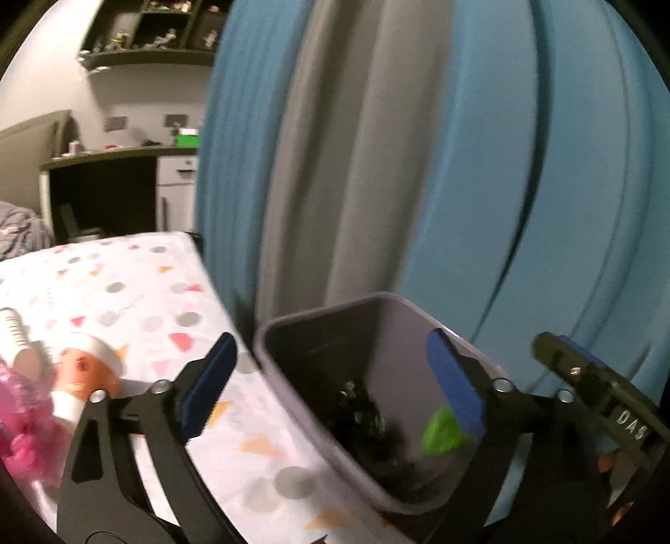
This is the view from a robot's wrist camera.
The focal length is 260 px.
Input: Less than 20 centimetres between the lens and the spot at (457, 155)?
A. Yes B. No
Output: B
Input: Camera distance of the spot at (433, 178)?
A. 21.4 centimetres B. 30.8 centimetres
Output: B
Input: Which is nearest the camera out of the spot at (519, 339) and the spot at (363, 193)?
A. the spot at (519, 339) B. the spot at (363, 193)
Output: A
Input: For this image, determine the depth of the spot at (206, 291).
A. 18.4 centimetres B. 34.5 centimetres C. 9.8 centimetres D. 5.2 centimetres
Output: B
